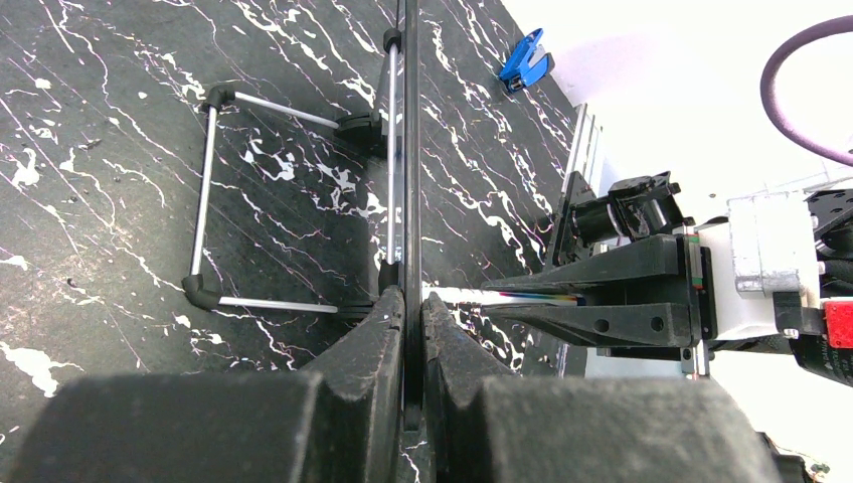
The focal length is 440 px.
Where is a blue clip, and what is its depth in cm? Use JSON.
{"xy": [528, 65], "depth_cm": 62.5}
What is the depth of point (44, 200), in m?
0.226
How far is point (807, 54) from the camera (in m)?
0.624
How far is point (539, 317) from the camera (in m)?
0.274
